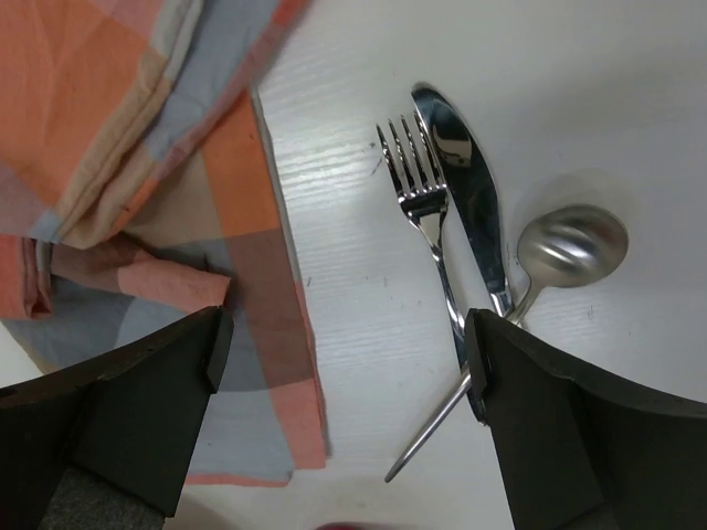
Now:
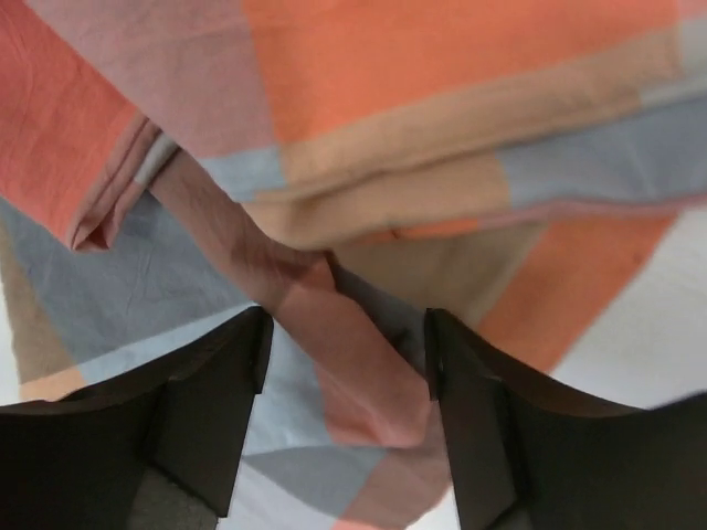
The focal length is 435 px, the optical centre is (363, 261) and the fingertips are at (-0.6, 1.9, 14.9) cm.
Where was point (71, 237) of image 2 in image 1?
[25, 314]
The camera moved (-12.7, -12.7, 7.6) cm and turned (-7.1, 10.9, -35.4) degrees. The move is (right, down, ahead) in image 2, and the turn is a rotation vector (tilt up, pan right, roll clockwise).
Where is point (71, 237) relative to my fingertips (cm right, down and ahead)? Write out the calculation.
Match in image 1: (25, 314)
Lens distortion: small
With the camera's turn undone = (25, 314) rotated by (7.1, -10.9, 35.4) degrees = (-80, -11)
Parallax in y = -11 − 237 = -248 px
Pixels from centre = -11 − 261 = -272 px
Depth = (focal length × move down − pixels from centre × move ahead) ÷ parallax = (435 × (-12.7) − (-272) × 7.6) ÷ (-248) = (-5524.5 − (-2067.2)) ÷ (-248) = -3457.3 ÷ (-248) = 13.9 cm
Right of the camera ≈ -9.5 cm
Down from the camera ≈ -0.8 cm
From the fingertips = (right, down, depth) − fingertips = (-9.5, -0.8, 13.9) − (-0.6, 1.9, 14.9) = (-8.9, -2.7, -1.0) cm
Between the fingers? no
